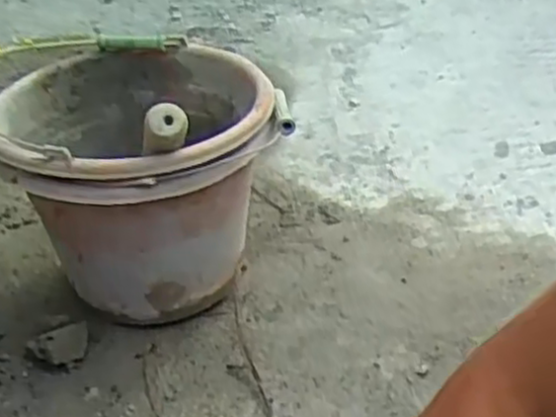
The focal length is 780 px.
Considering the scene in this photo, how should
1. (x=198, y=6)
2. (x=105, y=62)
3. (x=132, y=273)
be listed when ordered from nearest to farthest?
(x=132, y=273) < (x=105, y=62) < (x=198, y=6)

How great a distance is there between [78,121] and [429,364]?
50.2 cm

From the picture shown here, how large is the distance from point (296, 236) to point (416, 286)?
0.528ft

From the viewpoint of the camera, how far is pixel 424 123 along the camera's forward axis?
3.814 feet

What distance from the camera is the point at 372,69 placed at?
1.35 metres

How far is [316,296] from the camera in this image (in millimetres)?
857

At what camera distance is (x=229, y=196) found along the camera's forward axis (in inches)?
29.94

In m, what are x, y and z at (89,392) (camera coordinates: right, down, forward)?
(-0.188, 0.184, 0.769)

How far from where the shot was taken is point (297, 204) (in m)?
1.01

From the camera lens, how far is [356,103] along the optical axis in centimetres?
123.1

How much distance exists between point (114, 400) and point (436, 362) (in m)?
0.32

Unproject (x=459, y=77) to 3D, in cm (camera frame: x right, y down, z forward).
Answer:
(29.1, -21.0, 125.7)

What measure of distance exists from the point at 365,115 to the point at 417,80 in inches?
6.28

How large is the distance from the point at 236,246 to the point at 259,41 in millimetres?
852

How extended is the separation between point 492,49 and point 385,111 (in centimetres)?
25.4

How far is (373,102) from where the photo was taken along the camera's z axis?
1218 millimetres

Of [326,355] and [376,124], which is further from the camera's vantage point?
[376,124]

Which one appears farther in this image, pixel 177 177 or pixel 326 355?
pixel 326 355

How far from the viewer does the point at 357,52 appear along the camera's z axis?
4.644 ft

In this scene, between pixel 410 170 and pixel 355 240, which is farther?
pixel 410 170

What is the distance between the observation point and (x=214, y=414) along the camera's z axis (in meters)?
0.73

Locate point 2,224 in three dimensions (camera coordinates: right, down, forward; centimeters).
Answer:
(-36.7, 2.2, 102.2)

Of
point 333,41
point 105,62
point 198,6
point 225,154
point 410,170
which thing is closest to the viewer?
point 225,154
